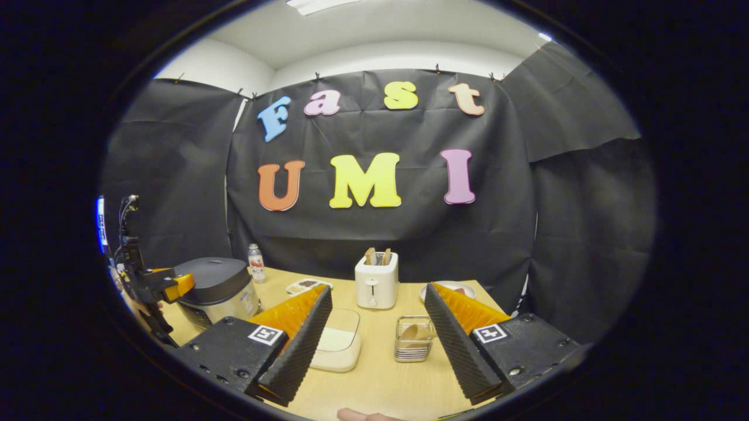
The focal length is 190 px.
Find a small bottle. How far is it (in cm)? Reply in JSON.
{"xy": [253, 253], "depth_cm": 64.7}
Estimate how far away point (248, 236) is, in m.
0.930
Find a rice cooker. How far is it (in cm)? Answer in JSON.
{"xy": [222, 269], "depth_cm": 34.6}
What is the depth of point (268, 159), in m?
0.927
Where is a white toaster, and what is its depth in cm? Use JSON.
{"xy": [375, 276], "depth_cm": 52.8}
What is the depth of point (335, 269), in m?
0.893
